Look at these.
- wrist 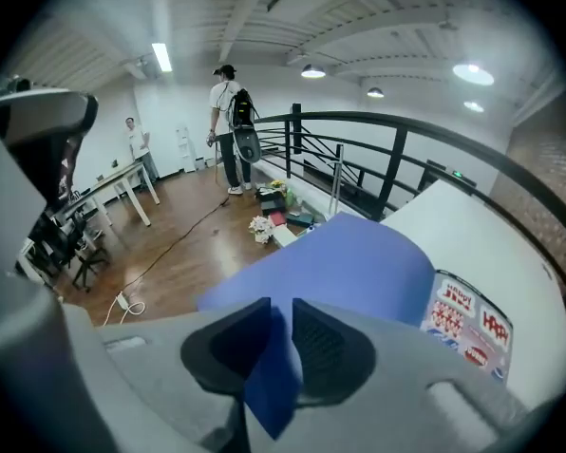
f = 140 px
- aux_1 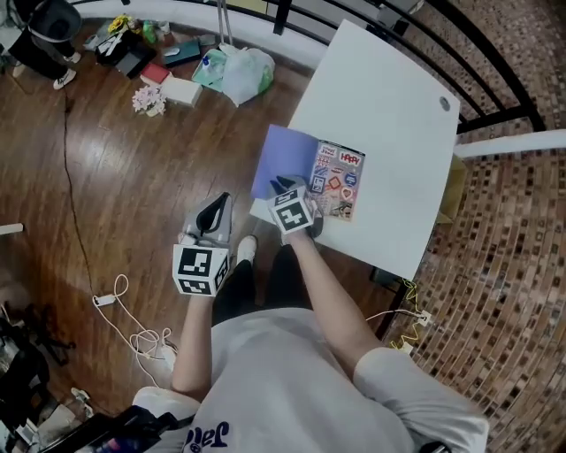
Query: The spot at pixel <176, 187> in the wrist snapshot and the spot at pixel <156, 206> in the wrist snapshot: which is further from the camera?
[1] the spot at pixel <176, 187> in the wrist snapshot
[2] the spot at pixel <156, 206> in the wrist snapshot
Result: [1] the spot at pixel <176, 187> in the wrist snapshot
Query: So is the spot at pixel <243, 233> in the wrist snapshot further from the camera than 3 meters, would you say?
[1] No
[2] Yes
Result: [1] No
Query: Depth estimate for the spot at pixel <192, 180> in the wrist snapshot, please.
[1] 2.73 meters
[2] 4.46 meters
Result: [1] 2.73 meters
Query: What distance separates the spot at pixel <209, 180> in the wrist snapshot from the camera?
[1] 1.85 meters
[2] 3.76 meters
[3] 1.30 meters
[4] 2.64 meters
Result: [4] 2.64 meters
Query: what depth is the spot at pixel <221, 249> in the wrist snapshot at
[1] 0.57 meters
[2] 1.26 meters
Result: [2] 1.26 meters
